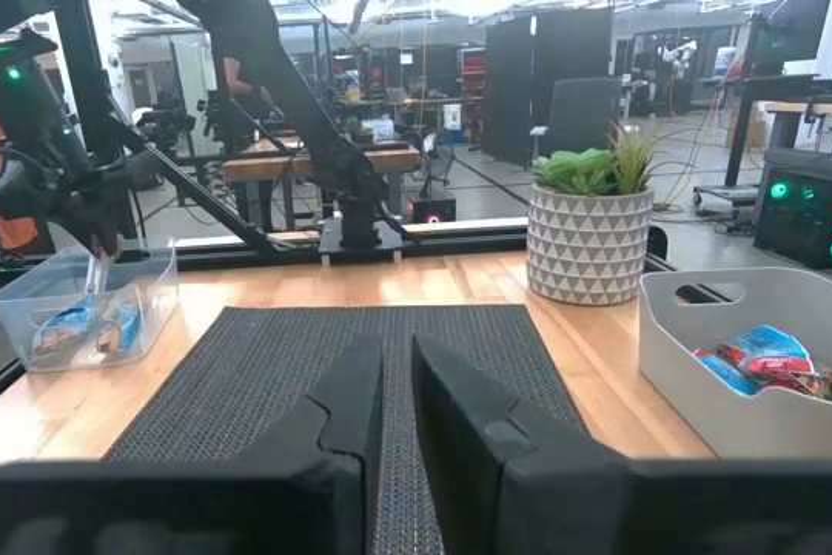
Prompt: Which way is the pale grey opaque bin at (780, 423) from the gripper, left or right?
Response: right

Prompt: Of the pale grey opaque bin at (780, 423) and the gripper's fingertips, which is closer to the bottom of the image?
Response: the pale grey opaque bin at (780, 423)

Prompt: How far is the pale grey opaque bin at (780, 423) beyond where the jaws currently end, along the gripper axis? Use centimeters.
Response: 13.3 centimetres

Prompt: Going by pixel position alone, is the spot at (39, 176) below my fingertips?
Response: no

